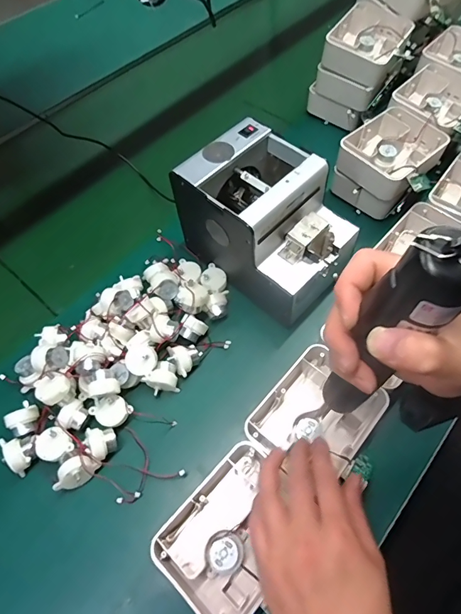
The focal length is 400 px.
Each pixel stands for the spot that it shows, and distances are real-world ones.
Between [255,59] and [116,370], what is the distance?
1.000 m

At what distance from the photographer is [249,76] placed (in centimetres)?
110.3

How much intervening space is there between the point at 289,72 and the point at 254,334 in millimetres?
930

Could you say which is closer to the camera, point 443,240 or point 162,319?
point 443,240

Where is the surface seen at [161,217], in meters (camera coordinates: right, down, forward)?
(-0.104, -0.137, 0.611)

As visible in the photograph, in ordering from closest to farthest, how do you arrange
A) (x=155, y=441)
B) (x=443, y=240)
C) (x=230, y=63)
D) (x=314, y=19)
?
(x=443, y=240)
(x=155, y=441)
(x=314, y=19)
(x=230, y=63)

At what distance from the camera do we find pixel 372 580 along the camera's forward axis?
27.2 centimetres

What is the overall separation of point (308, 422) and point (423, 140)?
0.425 m

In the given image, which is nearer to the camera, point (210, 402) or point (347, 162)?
point (210, 402)

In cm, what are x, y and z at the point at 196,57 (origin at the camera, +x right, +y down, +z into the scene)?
(-9.5, -70.2, 111.2)

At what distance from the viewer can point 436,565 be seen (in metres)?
0.411

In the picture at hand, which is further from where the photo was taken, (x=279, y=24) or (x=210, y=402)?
(x=279, y=24)

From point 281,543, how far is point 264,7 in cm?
123.2

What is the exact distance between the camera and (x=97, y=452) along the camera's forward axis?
41.1 cm

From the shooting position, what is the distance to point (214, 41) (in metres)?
1.089

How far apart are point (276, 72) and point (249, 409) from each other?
1.011 meters

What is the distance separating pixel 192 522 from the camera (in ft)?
1.293

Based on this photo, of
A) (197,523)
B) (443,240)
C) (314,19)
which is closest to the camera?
(443,240)

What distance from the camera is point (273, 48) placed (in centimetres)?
106.0

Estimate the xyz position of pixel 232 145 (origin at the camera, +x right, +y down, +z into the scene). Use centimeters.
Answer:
(0.3, -17.9, 44.0)

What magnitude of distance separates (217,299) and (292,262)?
0.104 metres

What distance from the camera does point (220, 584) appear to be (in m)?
0.368

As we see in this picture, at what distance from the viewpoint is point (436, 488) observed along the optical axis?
0.433 meters
